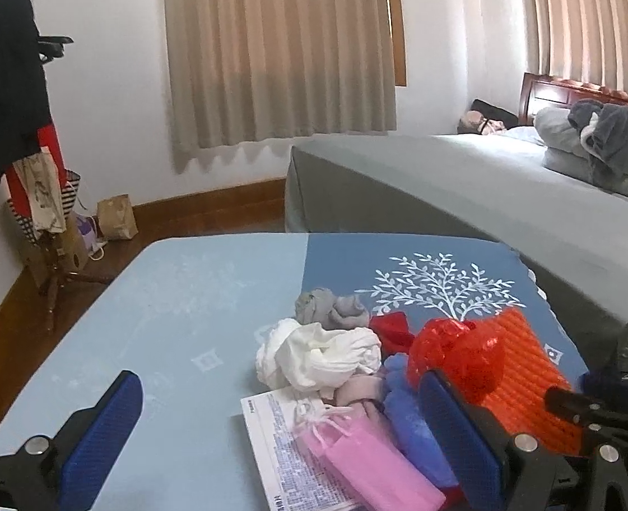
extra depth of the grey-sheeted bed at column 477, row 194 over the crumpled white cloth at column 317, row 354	0.668 metres
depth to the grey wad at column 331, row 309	0.321 metres
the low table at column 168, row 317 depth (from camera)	0.354 metres
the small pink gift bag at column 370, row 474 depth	0.155 metres
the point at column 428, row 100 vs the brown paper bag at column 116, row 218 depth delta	0.709 metres
